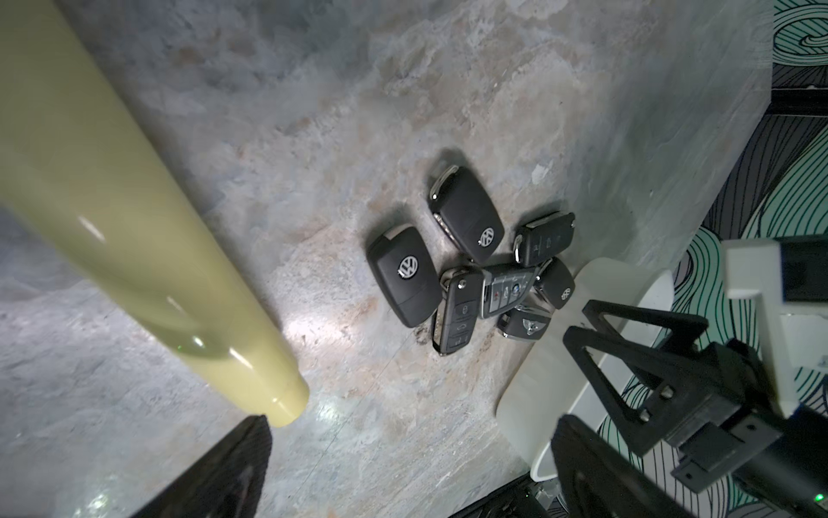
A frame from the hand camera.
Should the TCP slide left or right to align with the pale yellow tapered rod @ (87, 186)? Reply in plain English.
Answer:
Hmm, left.
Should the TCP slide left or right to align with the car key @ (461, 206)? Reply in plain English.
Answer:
Hmm, right.
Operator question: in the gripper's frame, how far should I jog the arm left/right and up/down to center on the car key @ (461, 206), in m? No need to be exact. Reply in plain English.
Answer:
Move the gripper 0.03 m right and 0.04 m up.
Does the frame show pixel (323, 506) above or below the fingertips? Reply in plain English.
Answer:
Pixel (323, 506) appears below the fingertips in the frame.
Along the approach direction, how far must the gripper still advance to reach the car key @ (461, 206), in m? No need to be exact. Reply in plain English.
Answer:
0.10 m in the pointing direction.
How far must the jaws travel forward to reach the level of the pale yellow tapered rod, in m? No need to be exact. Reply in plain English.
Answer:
Roughly 0.01 m ahead of the tips.
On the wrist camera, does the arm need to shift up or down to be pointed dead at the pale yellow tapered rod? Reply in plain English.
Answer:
Camera frame says up.
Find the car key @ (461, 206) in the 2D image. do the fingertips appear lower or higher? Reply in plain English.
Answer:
The fingertips are lower in the 2D image.
